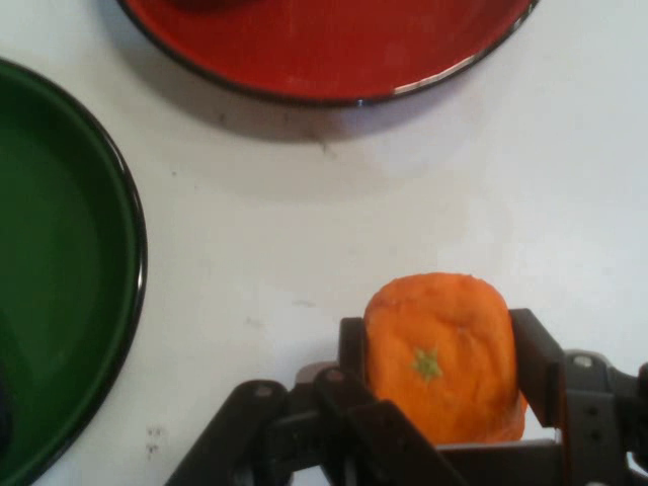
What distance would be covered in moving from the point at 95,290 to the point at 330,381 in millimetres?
189

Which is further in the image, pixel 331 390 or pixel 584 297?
pixel 584 297

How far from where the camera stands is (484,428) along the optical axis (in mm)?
154

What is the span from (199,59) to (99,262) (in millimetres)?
107

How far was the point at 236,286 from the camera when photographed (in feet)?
0.966

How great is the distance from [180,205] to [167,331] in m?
0.062

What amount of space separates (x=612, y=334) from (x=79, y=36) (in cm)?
30.7

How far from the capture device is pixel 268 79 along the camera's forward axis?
297 millimetres

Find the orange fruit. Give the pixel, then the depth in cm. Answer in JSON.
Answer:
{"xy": [444, 354], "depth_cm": 16.0}

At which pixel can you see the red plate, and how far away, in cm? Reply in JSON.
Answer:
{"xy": [334, 52], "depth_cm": 32.1}

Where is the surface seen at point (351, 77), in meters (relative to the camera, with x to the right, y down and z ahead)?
(0.014, -0.084, 0.314)

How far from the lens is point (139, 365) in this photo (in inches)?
11.20

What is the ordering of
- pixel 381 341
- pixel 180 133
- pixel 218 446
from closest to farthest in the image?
pixel 218 446
pixel 381 341
pixel 180 133

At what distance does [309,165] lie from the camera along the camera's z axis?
1.018 ft

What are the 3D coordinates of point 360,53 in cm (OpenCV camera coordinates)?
(1.9, -9.9, 32.0)

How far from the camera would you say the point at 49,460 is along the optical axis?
0.258m

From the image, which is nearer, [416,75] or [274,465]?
[274,465]

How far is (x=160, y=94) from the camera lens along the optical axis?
12.51 inches

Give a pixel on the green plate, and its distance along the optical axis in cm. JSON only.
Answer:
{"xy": [61, 305], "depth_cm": 28.7}

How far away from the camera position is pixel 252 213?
0.996ft
